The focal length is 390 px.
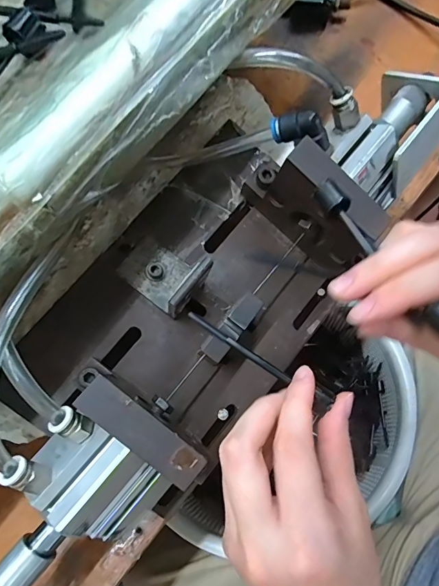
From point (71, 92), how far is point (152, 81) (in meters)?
0.039

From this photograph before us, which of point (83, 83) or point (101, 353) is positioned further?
point (101, 353)

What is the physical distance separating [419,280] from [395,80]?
0.210m

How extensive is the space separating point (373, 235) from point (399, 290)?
7.3 cm

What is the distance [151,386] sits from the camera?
261mm

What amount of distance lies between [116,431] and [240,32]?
0.224 m

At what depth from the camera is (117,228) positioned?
297 mm

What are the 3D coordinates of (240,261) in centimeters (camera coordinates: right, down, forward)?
(1.7, -2.0, 28.7)

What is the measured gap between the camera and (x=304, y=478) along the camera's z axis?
0.145 m

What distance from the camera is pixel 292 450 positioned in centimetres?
15.2

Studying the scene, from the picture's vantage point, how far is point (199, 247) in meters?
0.285

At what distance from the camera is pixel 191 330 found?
0.272 m

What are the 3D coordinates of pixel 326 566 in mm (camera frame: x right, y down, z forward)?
(40, 104, 128)

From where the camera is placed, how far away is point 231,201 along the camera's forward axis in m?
0.297

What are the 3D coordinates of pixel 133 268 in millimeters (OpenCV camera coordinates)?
(-56, -13, 270)

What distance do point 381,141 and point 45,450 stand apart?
10.35 inches

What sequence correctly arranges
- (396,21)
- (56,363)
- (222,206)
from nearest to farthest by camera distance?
(56,363)
(222,206)
(396,21)

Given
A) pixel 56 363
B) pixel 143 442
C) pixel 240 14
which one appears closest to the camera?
pixel 143 442

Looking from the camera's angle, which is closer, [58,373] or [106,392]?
[106,392]

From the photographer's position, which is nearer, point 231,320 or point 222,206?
point 231,320

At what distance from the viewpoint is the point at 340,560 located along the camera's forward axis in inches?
5.26

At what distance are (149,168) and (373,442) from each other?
1.315 ft

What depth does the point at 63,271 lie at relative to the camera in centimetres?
28.5
